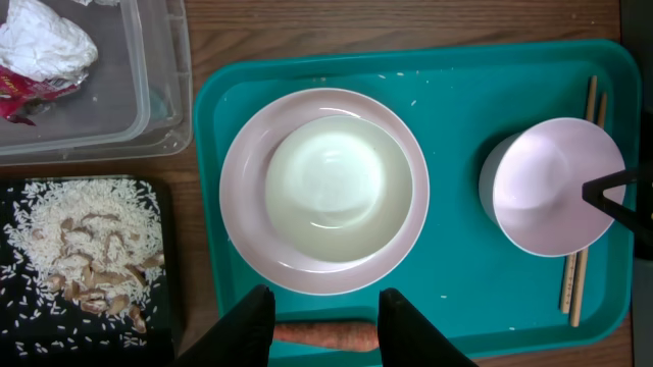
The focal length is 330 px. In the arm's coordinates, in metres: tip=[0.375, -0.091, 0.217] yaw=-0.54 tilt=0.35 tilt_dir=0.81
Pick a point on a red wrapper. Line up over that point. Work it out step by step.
Red wrapper: pixel (26, 93)
Spot straight below the gripper: (308, 193)
Gap right in the picture ≈ -0.217 m
Gap up in the picture ≈ 0.081 m
Picture right, in the arm's axes = (cos(yaw), sin(yaw)) = (cos(-0.54), sin(-0.54)) = (0.858, -0.514)
Picture up, in the arm's axes = (-sin(yaw), cos(yaw)) = (0.514, 0.858)
Move = gap right × picture right + gap up × picture up = -0.217 × (0.858, -0.514) + 0.081 × (0.514, 0.858) = (-0.145, 0.181) m
Goal = tip + move = (0.375, -0.091) + (-0.145, 0.181) = (0.230, 0.090) m
Distance to move = √((-0.145)² + 0.181²) = 0.232 m
Lined up before moving (within 0.02 m)? 0.232 ≥ 0.02, so no
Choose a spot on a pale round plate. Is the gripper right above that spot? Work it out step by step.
Pale round plate: pixel (313, 276)
Spot straight below the gripper: (308, 193)
Gap right in the picture ≈ 0.006 m
Gap up in the picture ≈ -0.079 m
Picture right, in the arm's axes = (cos(yaw), sin(yaw)) = (cos(-0.54), sin(-0.54)) = (0.858, -0.514)
Picture up, in the arm's axes = (-sin(yaw), cos(yaw)) = (0.514, 0.858)
Move = gap right × picture right + gap up × picture up = 0.006 × (0.858, -0.514) + (-0.079) × (0.514, 0.858) = (-0.035, -0.071) m
Goal = tip + move = (0.375, -0.091) + (-0.035, -0.071) = (0.340, -0.162) m
Distance to move = √((-0.035)² + (-0.071)²) = 0.079 m
Lined up (within 0.02 m)? 0.079 ≥ 0.02, so no
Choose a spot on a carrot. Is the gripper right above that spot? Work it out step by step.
Carrot: pixel (348, 335)
Spot straight below the gripper: (308, 193)
Gap right in the picture ≈ 0.039 m
Gap up in the picture ≈ -0.135 m
Picture right, in the arm's axes = (cos(yaw), sin(yaw)) = (cos(-0.54), sin(-0.54)) = (0.858, -0.514)
Picture up, in the arm's axes = (-sin(yaw), cos(yaw)) = (0.514, 0.858)
Move = gap right × picture right + gap up × picture up = 0.039 × (0.858, -0.514) + (-0.135) × (0.514, 0.858) = (-0.036, -0.136) m
Goal = tip + move = (0.375, -0.091) + (-0.036, -0.136) = (0.339, -0.227) m
Distance to move = √((-0.036)² + (-0.136)²) = 0.141 m
Lined up (within 0.02 m)? 0.141 ≥ 0.02, so no
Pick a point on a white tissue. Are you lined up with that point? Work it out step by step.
White tissue: pixel (48, 50)
Spot straight below the gripper: (308, 193)
Gap right in the picture ≈ -0.201 m
Gap up in the picture ≈ 0.114 m
Picture right, in the arm's axes = (cos(yaw), sin(yaw)) = (cos(-0.54), sin(-0.54)) = (0.858, -0.514)
Picture up, in the arm's axes = (-sin(yaw), cos(yaw)) = (0.514, 0.858)
Move = gap right × picture right + gap up × picture up = -0.201 × (0.858, -0.514) + 0.114 × (0.514, 0.858) = (-0.114, 0.201) m
Goal = tip + move = (0.375, -0.091) + (-0.114, 0.201) = (0.261, 0.110) m
Distance to move = √((-0.114)² + 0.201²) = 0.231 m
Lined up (within 0.02 m)? 0.231 ≥ 0.02, so no
